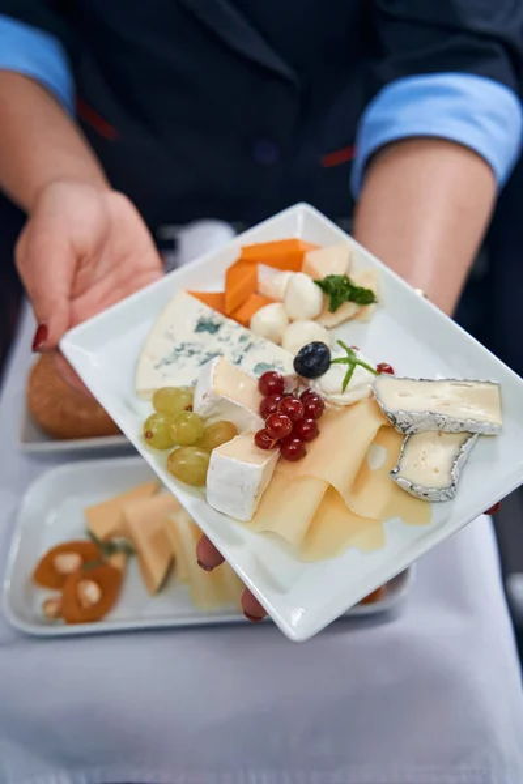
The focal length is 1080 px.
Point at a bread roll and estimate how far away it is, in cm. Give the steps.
Location: (63, 405)
Edges: (29, 375), (115, 434)
Span in the image = √((115 − 29)² + (434 − 375)²) = 104 px
Physical span ≈ 6.8 cm
Depth = focal length × physical span ÷ span in the image = 1080 × 6.8 ÷ 104 = 70.6 cm
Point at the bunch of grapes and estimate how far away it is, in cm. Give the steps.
Location: (185, 434)
Edges: (158, 390), (204, 485)
Span in the image = √((204 − 158)² + (485 − 390)²) = 106 px
Physical span ≈ 5.3 cm
Depth = focal length × physical span ÷ span in the image = 1080 × 5.3 ÷ 106 = 54.0 cm
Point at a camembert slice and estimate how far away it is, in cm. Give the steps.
Location: (439, 404)
Edges: (375, 397), (500, 410)
Span in the image = √((500 − 375)² + (410 − 397)²) = 126 px
Physical span ≈ 6.2 cm
Depth = focal length × physical span ÷ span in the image = 1080 × 6.2 ÷ 126 = 53.1 cm
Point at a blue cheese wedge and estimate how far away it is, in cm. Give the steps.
Location: (200, 346)
Edges: (143, 349), (288, 352)
Span in the image = √((288 − 143)² + (352 − 349)²) = 145 px
Physical span ≈ 7.9 cm
Depth = focal length × physical span ÷ span in the image = 1080 × 7.9 ÷ 145 = 58.8 cm
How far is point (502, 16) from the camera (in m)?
0.697
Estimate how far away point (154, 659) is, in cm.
61.9
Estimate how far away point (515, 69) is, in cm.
72.3
